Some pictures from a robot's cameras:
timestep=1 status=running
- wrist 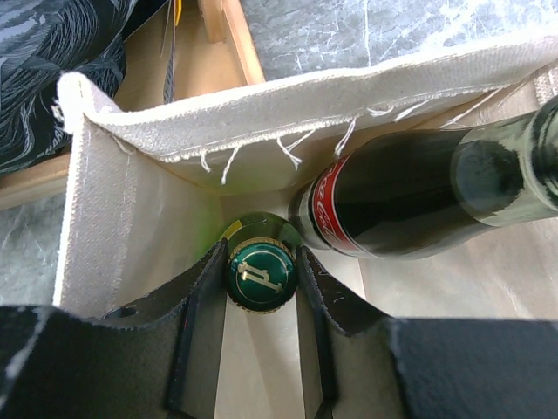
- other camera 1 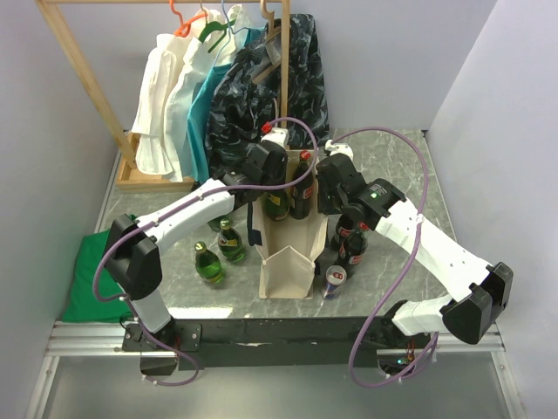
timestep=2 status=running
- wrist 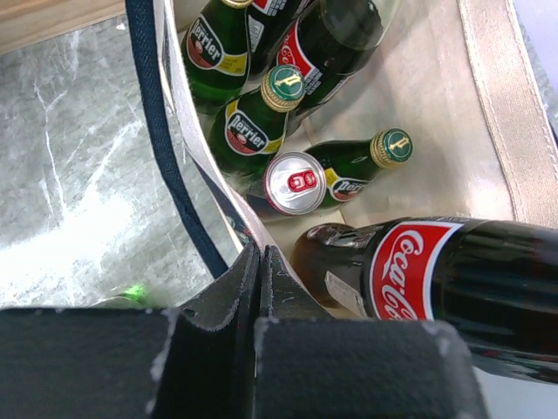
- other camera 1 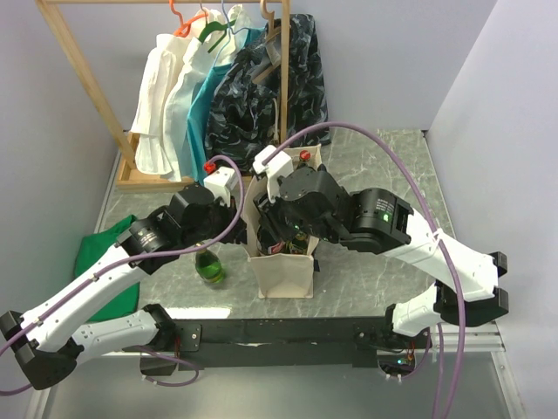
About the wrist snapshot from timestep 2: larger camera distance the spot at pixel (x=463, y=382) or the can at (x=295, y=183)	The can at (x=295, y=183).
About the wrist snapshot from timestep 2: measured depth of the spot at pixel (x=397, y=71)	27.0 cm.
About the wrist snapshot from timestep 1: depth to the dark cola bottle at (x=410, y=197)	11.9 cm.
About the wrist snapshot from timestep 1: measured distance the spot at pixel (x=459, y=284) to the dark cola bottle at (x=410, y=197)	12.1 cm.
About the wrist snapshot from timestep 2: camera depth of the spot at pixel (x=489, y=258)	11.8 cm.
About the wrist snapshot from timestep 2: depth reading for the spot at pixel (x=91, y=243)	34.5 cm.
